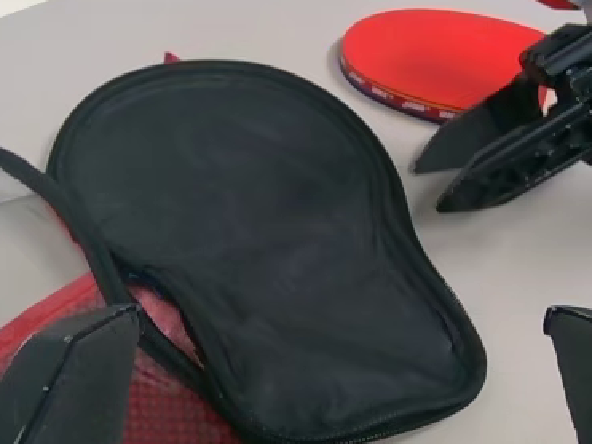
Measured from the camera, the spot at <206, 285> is 26.9 centimetres away.
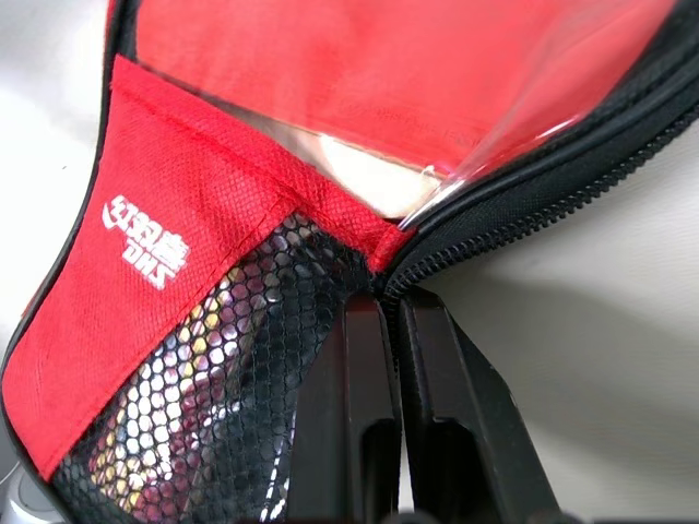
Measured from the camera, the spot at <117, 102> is 13.1 centimetres away.
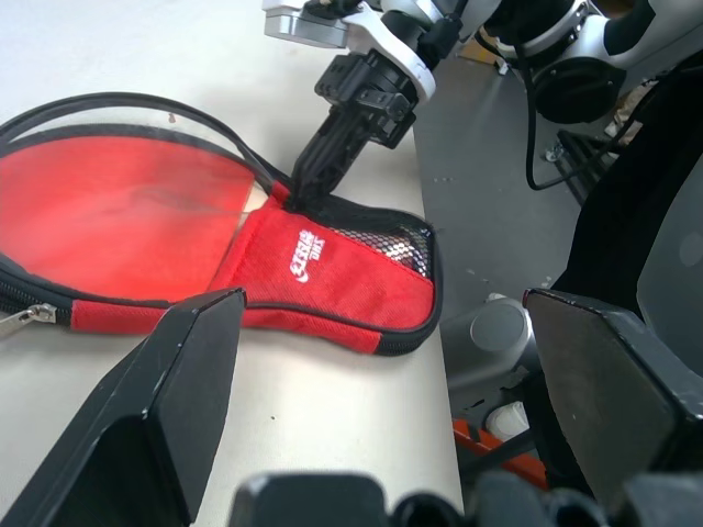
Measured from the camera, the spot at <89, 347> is 19.2 centimetres away.
